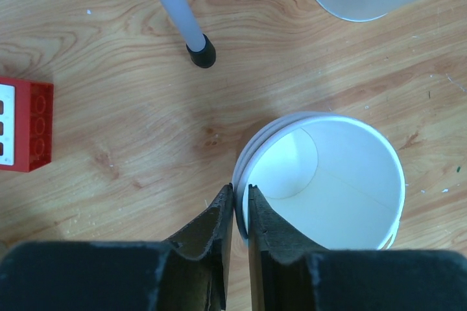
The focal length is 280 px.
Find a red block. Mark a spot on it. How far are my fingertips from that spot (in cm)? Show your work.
Where the fingertips would meet: pixel (240, 191), depth ~ 14.9 cm
Red block: pixel (8, 103), depth ~ 18.5 cm
Forward = object depth - fingertip depth = 18.5 - 14.9 = 3.6 cm
Right of the fingertips ~ -15.5 cm
Down from the fingertips ~ -5.4 cm
Total distance = sqrt(forward**2 + right**2 + down**2) = sqrt(3.6**2 + (-15.5)**2 + (-5.4)**2) = 16.8 cm
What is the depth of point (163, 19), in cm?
21.8
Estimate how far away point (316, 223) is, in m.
0.185
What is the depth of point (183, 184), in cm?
24.8
